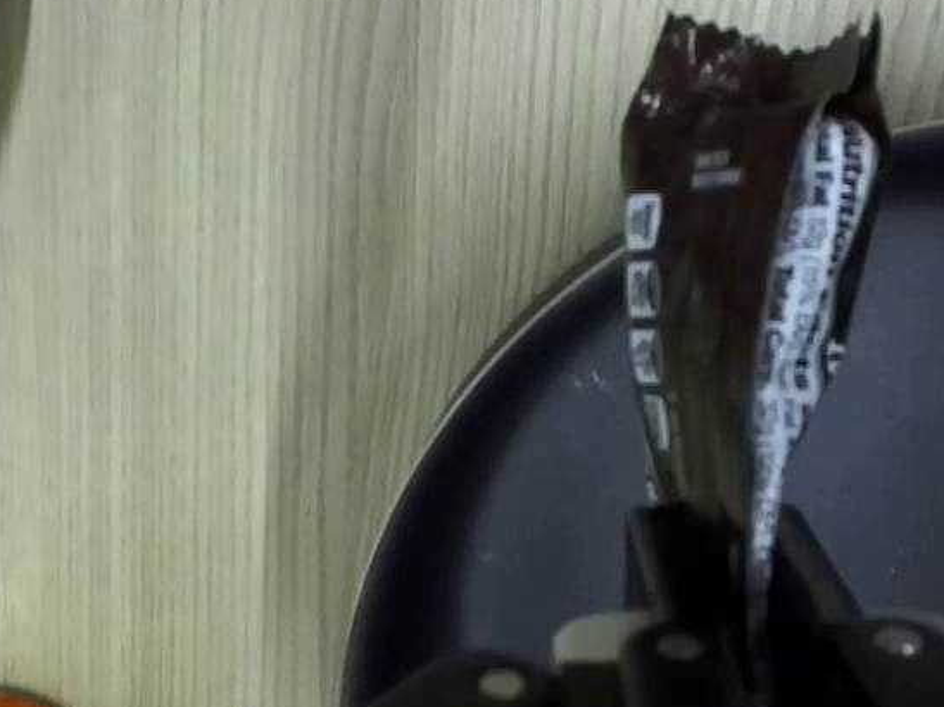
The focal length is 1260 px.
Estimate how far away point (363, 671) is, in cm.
27.8
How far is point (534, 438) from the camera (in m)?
0.310
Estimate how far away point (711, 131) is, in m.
0.148
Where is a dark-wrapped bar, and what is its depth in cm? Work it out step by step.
Position in the image: (717, 281)
Endpoints: (739, 582), (758, 40)
Span in the image = √((758 − 739)² + (582 − 40)²) = 542 px
True span ≈ 6.4 cm
Distance = focal length × true span / span in the image = 1260 × 6.4 / 542 = 14.9 cm
